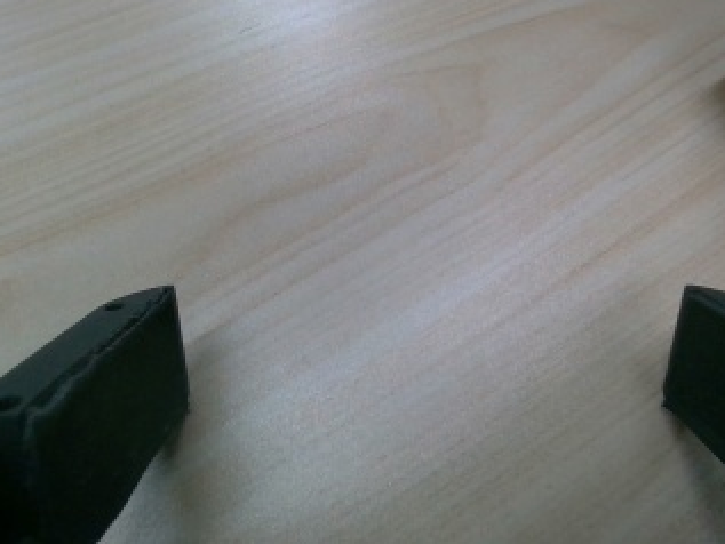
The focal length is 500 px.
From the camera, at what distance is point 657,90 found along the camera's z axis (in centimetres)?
13.5

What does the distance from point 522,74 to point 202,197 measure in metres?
0.094

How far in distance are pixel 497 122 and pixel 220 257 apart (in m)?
0.079

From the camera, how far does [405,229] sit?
0.117m

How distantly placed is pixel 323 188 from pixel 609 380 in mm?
77

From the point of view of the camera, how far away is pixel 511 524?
8.9cm

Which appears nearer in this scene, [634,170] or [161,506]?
[161,506]

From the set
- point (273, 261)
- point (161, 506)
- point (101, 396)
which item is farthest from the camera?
point (273, 261)

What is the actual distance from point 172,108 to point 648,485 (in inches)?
5.58

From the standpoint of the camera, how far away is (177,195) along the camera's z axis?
0.402 feet

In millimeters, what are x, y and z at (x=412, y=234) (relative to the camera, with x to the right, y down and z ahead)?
(12, -9, 116)

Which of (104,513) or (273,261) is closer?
(104,513)

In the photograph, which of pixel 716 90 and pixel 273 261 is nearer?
pixel 273 261

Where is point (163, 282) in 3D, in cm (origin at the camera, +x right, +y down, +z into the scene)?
(-4.4, 0.2, 11.2)

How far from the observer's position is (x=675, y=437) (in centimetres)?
9.5

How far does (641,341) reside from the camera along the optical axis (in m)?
0.103

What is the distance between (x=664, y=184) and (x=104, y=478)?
0.434 feet

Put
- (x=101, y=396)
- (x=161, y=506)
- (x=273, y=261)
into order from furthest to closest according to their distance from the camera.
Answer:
(x=273, y=261)
(x=161, y=506)
(x=101, y=396)

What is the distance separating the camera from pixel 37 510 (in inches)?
2.17

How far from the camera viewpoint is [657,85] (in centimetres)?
13.6

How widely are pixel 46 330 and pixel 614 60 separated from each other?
0.162 meters

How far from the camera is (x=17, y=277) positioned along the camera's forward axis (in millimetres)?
113

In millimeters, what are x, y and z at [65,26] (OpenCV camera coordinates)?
(-89, -74, 151)
